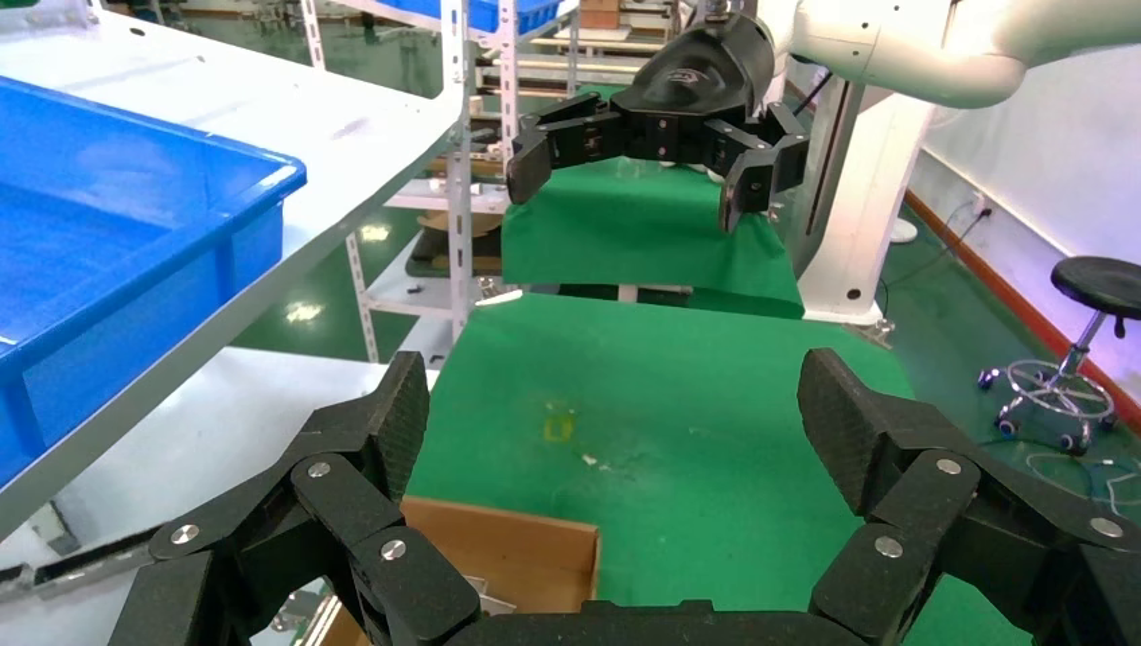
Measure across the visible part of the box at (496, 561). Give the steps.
Real size ≈ 7.0 cm
Endpoints: (491, 595), (504, 512)
Size in the image = √((504 - 491)² + (595 - 512)²) = 84 px
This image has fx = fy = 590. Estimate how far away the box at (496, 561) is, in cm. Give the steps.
Depth = focal length × real size / size in the image = 590 × 7.0 / 84 = 49.2 cm
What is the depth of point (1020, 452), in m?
1.86
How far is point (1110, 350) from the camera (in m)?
2.05
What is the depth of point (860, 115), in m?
1.65
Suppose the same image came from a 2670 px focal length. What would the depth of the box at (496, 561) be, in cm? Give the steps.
Depth = focal length × real size / size in the image = 2670 × 7.0 / 84 = 222.5 cm
